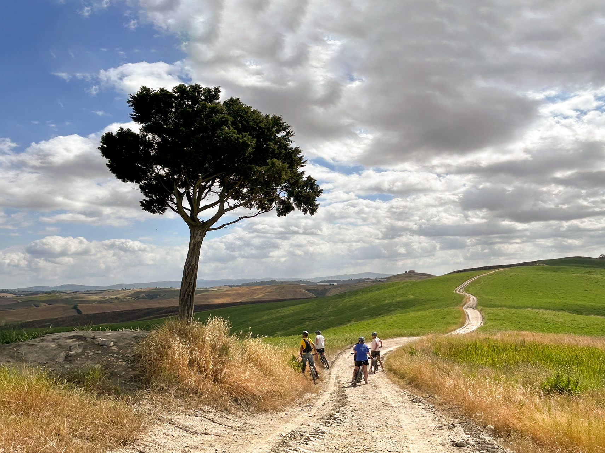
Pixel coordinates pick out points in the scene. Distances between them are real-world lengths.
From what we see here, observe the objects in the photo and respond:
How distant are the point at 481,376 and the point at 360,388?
4.77 metres

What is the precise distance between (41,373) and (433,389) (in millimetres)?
11919

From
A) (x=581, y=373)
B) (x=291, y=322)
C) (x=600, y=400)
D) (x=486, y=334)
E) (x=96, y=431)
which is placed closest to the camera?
(x=96, y=431)

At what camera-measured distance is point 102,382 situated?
9260 millimetres

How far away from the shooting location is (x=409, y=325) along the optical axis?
158ft

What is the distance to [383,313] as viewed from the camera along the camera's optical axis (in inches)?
2479

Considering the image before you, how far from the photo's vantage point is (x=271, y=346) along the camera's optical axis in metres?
17.6

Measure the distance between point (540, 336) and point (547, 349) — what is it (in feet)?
25.9

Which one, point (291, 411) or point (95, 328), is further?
point (95, 328)

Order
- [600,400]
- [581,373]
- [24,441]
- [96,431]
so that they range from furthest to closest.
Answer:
1. [581,373]
2. [600,400]
3. [96,431]
4. [24,441]

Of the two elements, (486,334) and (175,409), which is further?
(486,334)

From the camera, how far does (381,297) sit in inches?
3009

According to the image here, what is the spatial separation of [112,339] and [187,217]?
6.93m

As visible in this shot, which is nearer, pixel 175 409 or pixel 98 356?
pixel 175 409

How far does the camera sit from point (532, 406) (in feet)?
28.7

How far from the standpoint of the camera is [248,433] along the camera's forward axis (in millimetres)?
8788

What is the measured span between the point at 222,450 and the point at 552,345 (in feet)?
80.0

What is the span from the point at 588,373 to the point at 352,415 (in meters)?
11.8

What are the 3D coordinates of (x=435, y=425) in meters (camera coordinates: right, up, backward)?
(3.53, -5.27, -9.68)

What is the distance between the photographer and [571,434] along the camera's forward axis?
7094 millimetres

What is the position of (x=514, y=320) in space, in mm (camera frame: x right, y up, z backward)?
(26359, -11701, -45325)

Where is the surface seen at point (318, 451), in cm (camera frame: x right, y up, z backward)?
(32, -458, -745)

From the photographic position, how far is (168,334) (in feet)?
37.6
